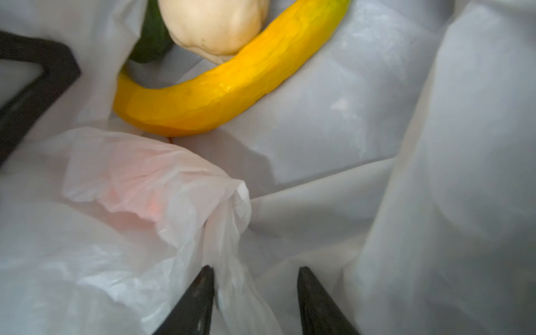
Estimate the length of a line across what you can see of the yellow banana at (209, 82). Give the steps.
Real span ≈ 14.9 cm
Edge pixels: (123, 119), (334, 31)
Span in the image = √((334 − 123)² + (119 − 31)²) = 229 px
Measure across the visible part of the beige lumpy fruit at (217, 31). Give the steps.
Real span ≈ 5.4 cm
Edge pixels: (169, 31), (260, 31)
Span in the image = 260 − 169 = 91 px
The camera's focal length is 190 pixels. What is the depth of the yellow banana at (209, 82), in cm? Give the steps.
Depth = focal length × real span ÷ span in the image = 190 × 14.9 ÷ 229 = 12.4 cm
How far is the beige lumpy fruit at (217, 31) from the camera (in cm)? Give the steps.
Depth = focal length × real span ÷ span in the image = 190 × 5.4 ÷ 91 = 11.3 cm
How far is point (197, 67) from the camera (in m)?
0.15
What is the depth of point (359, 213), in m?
0.12
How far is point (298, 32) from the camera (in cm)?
10.7
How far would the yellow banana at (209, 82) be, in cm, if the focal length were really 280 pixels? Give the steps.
Depth = focal length × real span ÷ span in the image = 280 × 14.9 ÷ 229 = 18.2 cm
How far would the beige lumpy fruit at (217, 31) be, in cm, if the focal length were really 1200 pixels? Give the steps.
Depth = focal length × real span ÷ span in the image = 1200 × 5.4 ÷ 91 = 71.2 cm
